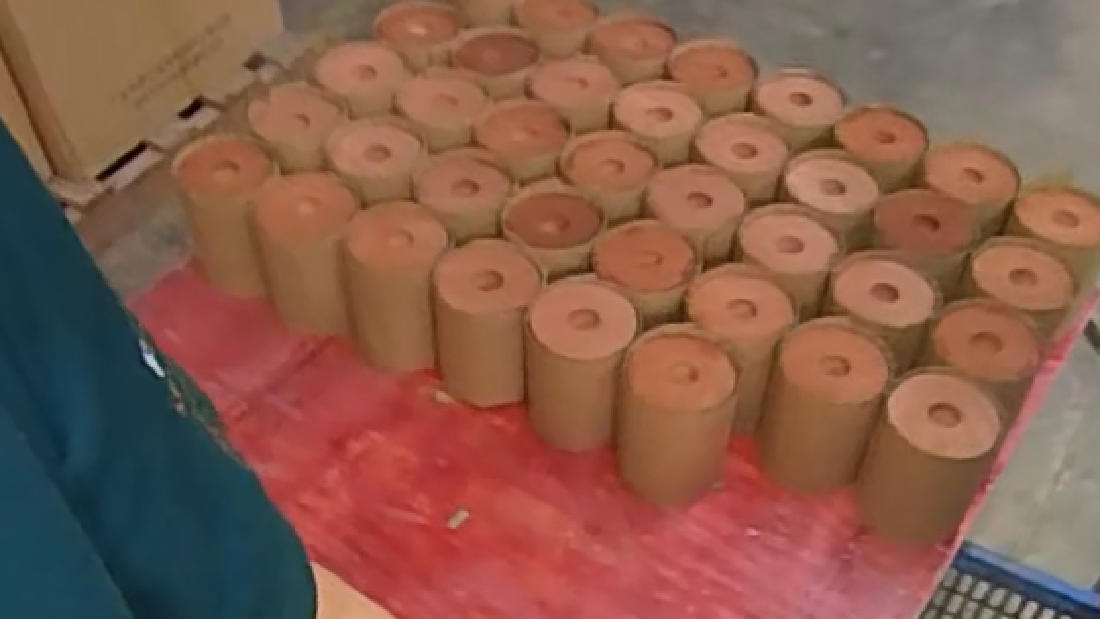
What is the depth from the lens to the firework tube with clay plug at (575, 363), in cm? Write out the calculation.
Opposite edges: (582, 275), (582, 451)
Actual size across the line of sight ≈ 13.6 cm
Size in pixels = 451 − 275 = 176 px
Focal length ≈ 1120 px
Depth = focal length × actual size ÷ size in pixels = 1120 × 13.6 ÷ 176 = 86.5 cm
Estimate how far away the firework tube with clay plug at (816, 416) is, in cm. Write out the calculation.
Opposite edges: (849, 322), (789, 488)
Actual size across the line of sight ≈ 13.5 cm
Size in pixels = √((849 − 789)² + (488 − 322)²) = 177 px
Depth = focal length × actual size ÷ size in pixels = 1120 × 13.5 ÷ 177 = 85.4 cm
